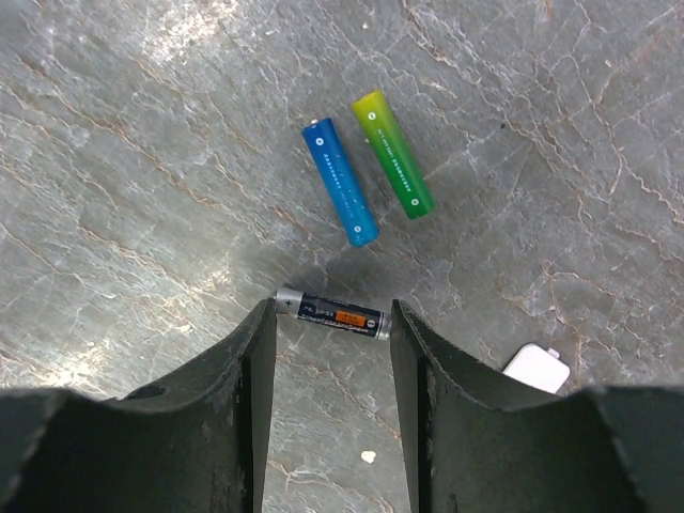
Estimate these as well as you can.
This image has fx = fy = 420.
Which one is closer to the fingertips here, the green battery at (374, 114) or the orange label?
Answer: orange label
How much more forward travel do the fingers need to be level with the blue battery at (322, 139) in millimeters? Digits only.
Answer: 29
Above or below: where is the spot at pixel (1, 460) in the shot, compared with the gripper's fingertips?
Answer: below
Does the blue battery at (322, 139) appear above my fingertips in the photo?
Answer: yes
